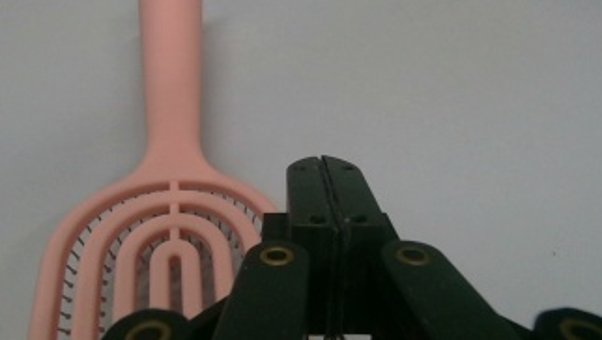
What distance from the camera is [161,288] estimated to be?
98mm

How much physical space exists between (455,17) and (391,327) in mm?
220

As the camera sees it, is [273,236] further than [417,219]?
No

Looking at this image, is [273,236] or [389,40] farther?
[389,40]

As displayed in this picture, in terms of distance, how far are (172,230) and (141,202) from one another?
0.015 meters

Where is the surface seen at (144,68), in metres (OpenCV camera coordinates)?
(-0.065, -0.042, 0.164)

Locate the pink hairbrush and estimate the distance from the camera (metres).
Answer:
(161, 225), 0.128 metres

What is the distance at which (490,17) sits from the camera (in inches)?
9.60

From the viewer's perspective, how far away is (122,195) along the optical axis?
5.26 inches

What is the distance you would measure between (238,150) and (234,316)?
0.128 metres

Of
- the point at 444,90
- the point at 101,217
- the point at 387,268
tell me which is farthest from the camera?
the point at 444,90

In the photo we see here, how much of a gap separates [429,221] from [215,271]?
0.104m

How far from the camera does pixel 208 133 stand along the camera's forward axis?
0.180 m

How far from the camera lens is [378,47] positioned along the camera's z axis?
22.1cm

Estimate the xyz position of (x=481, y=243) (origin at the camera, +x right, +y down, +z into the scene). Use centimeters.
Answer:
(7.4, 3.0, 17.1)

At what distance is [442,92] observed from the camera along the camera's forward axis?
21.0 cm

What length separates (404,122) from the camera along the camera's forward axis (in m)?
0.198

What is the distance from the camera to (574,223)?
0.183 m
